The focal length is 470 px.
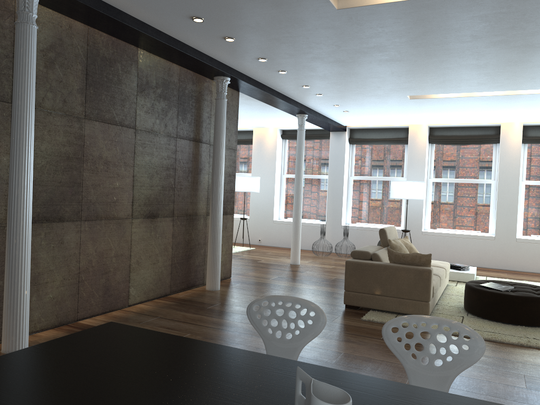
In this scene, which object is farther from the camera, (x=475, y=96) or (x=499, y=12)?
(x=475, y=96)

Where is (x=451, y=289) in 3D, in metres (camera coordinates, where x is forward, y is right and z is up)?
(7.08, 2.74, -1.32)

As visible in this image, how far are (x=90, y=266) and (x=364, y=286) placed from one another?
10.1 feet

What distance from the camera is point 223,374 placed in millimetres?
1599

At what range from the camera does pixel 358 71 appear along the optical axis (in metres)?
6.13

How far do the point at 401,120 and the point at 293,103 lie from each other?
2842 mm

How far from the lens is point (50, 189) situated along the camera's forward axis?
427cm

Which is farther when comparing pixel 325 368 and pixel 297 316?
pixel 297 316

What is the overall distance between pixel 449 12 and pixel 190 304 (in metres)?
4.07

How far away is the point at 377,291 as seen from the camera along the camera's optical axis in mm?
5506

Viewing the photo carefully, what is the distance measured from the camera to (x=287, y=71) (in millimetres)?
6291

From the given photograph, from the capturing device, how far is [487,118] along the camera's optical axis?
359 inches

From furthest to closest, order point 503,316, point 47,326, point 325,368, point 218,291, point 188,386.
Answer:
point 218,291, point 503,316, point 47,326, point 325,368, point 188,386

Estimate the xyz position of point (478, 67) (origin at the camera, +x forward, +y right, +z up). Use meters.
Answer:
(5.66, 2.52, 1.64)

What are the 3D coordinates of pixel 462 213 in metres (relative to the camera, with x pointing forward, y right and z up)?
(10.26, 4.22, -0.25)

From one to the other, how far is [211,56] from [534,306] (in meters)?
4.69

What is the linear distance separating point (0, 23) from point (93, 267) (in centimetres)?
236

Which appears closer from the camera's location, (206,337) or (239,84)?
(206,337)

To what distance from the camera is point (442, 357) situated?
2.01 meters

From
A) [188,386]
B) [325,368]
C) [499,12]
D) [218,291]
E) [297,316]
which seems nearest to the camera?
[188,386]

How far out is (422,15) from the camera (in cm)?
416

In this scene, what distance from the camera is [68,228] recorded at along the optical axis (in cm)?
448

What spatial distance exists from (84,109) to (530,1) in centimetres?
406
